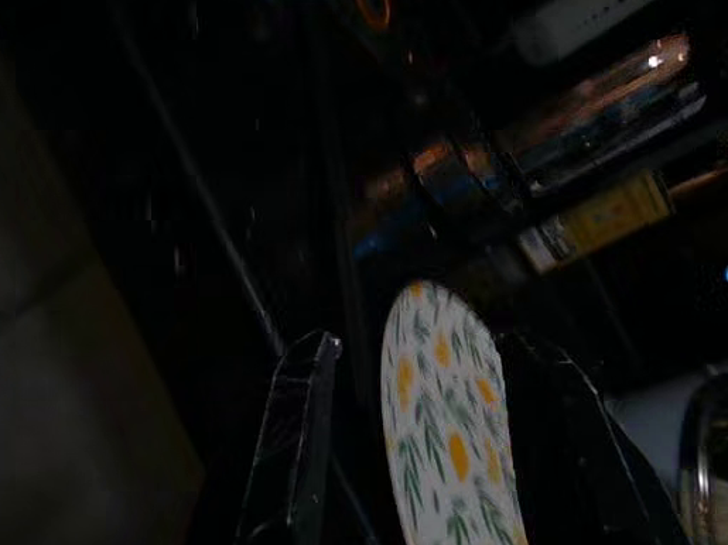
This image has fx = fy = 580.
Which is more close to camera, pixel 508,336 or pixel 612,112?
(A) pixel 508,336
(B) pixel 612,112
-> (A)
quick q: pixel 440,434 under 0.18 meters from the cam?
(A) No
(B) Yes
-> (A)
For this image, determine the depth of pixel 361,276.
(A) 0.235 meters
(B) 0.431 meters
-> (A)
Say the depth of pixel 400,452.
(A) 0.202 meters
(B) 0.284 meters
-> (A)
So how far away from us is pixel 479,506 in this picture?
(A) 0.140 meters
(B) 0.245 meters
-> (B)
